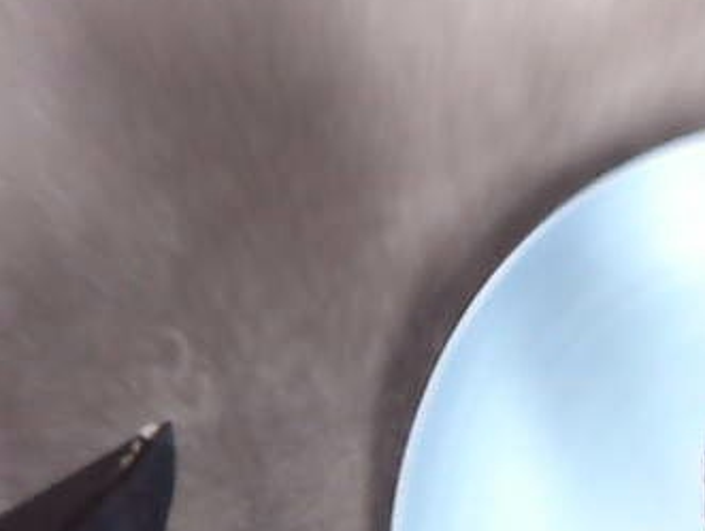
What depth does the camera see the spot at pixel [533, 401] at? 22.3 centimetres
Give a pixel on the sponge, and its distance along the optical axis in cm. sponge not visible
